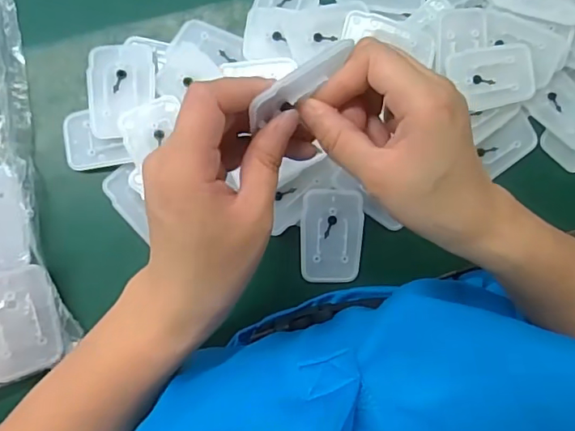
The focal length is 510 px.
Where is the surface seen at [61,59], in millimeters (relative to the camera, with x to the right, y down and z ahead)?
(-163, -115, 389)

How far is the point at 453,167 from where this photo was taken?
0.233 metres

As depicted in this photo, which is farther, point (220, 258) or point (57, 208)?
point (57, 208)

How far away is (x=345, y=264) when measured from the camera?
0.376 m

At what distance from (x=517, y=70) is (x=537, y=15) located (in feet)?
0.155

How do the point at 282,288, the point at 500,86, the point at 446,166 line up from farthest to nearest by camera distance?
1. the point at 282,288
2. the point at 500,86
3. the point at 446,166

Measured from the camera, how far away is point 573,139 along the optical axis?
1.220ft

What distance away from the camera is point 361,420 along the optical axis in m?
0.200

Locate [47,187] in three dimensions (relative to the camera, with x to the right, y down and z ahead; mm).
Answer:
(-170, -21, 388)

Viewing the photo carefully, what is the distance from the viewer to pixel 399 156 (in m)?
0.237

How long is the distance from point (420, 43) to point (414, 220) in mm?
176

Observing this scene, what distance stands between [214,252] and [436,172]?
0.109 metres

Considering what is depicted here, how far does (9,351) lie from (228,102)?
243 mm

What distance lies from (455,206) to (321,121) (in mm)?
79

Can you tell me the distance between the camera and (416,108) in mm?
225

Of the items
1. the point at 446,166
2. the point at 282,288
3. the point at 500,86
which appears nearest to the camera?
the point at 446,166

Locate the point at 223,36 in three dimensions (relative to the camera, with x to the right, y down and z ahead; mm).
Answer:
(-46, -132, 376)

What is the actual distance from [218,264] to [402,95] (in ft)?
0.377

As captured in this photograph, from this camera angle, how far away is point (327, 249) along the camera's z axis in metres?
0.373

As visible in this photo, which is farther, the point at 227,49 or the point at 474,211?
the point at 227,49

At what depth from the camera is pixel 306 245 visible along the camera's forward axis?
1.225 ft

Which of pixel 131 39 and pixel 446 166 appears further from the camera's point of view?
pixel 131 39

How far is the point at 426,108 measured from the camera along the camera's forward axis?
0.223 meters
